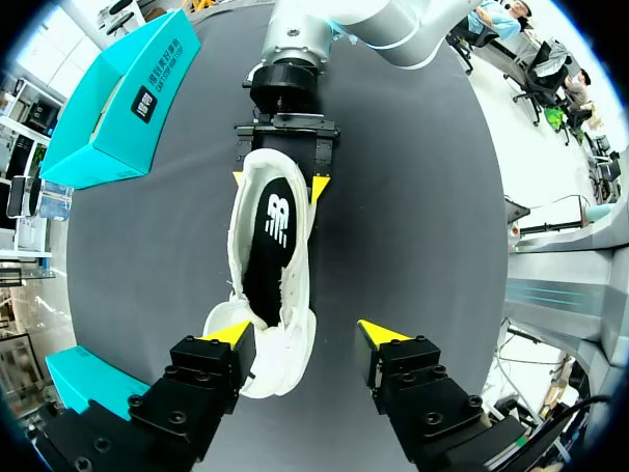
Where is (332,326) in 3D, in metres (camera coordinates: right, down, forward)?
(0.025, 0.121, 0.278)

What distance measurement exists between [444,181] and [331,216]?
19.9 cm

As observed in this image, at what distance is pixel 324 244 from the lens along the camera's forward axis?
28.7 cm

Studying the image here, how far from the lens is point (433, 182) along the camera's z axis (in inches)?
11.86

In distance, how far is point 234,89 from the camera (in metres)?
0.308

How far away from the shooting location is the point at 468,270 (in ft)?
0.953

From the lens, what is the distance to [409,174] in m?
0.301

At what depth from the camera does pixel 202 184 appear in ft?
0.952

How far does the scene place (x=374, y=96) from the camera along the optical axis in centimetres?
31.3

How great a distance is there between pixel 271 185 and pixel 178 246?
172mm

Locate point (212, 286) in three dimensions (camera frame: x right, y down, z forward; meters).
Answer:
(-0.143, 0.071, 0.278)

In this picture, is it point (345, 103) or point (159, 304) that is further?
point (345, 103)

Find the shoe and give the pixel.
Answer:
(272, 236)

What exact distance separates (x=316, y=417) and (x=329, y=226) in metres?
0.305

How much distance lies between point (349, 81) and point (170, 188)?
1.157 ft

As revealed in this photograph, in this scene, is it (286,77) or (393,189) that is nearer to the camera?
(286,77)

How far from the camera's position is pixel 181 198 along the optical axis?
28.7 centimetres

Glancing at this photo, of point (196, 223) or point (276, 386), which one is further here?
point (196, 223)
